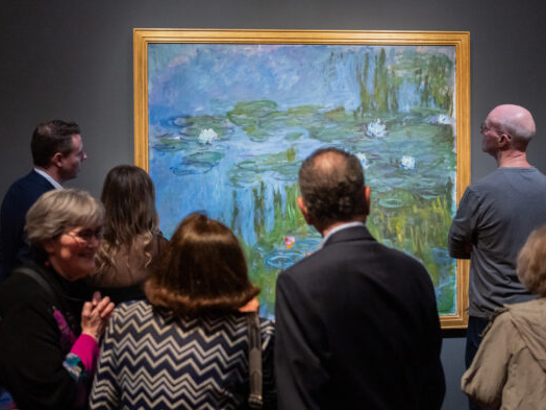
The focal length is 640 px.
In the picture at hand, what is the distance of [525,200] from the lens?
299 centimetres

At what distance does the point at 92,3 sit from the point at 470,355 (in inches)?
116

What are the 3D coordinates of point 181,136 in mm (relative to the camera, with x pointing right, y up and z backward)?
(-538, 407, -3815)

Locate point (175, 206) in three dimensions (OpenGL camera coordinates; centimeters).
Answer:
(-58, -1, -383)

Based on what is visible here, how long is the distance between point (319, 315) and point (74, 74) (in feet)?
8.84

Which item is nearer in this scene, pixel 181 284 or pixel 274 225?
pixel 181 284

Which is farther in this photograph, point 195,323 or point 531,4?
point 531,4

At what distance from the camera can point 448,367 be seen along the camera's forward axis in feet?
13.1

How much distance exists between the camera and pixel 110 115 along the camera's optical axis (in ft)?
12.7

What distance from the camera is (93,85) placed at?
12.6ft

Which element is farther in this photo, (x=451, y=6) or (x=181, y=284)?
(x=451, y=6)

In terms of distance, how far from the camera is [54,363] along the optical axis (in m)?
1.90

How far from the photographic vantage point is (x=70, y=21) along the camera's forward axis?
151 inches

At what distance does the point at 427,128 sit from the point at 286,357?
2509 mm

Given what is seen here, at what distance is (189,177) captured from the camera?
12.6ft

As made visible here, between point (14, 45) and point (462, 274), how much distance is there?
3.02 m

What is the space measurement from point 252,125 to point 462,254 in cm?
144

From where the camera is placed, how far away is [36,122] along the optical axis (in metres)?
3.84

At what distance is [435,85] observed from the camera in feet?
12.8

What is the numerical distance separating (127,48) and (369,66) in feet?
4.79

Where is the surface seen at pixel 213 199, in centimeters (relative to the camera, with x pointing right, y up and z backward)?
(-36, 3, -385)
